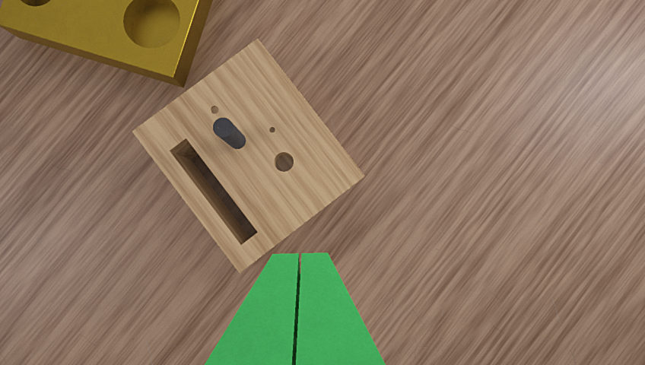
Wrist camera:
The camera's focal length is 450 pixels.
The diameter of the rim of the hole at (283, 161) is 17 millimeters.
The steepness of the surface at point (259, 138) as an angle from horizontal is 0 degrees.
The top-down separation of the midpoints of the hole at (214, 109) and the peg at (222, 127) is 33 millimeters.
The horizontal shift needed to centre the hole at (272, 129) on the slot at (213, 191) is 73 millimeters.
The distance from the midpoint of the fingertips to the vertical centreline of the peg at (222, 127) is 97 millimeters.
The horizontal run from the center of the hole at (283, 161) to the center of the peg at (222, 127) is 44 millimeters.
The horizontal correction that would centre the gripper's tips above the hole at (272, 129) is 90 millimeters.
